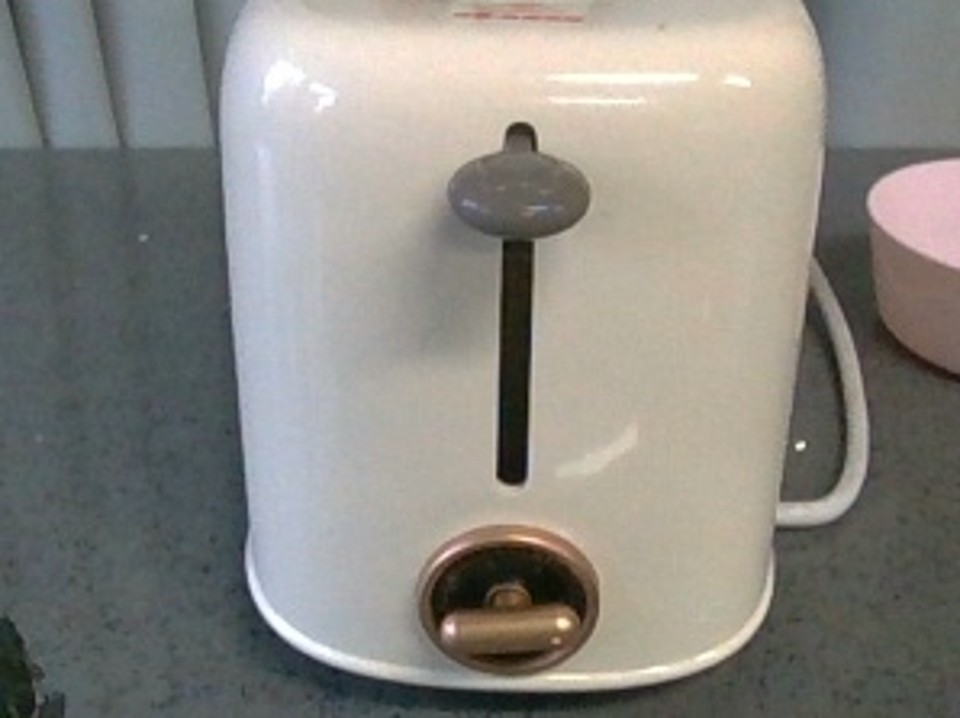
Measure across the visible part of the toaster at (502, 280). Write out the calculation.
Actual size ≈ 11.8 cm
Edge pixels: (230, 280), (806, 280)
Size in the image = 806 - 230 = 576 px
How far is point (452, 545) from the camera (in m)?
0.273
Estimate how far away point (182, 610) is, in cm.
33.9
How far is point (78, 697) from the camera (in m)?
0.311
